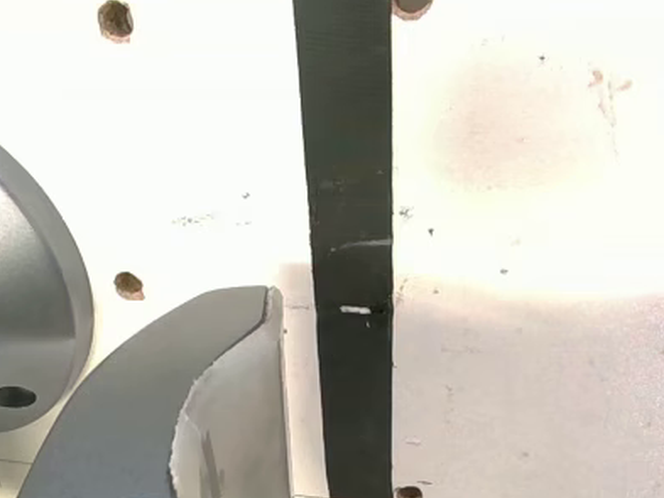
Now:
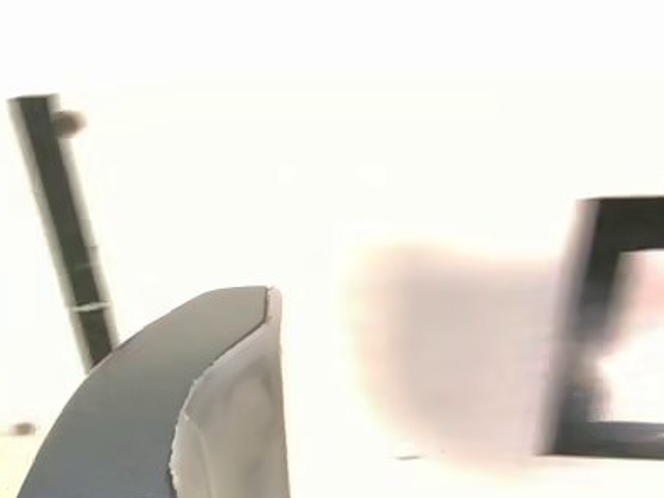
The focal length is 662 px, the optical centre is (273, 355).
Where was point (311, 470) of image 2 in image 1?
out of view
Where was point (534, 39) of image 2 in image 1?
out of view
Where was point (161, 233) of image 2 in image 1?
[509, 200]
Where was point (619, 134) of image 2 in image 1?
out of view
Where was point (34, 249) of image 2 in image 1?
[281, 218]
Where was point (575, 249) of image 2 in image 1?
out of view
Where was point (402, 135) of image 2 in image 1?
out of view
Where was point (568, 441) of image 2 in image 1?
out of view
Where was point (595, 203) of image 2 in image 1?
out of view
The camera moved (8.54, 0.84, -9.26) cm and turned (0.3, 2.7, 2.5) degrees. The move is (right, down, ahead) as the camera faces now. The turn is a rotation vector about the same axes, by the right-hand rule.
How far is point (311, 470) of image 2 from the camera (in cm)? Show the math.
Same point in image 1: out of view, so can't triangulate
Depth ≈ 29.0 cm
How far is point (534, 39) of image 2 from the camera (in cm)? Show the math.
Same point in image 1: out of view, so can't triangulate
Depth ≈ 18.8 cm
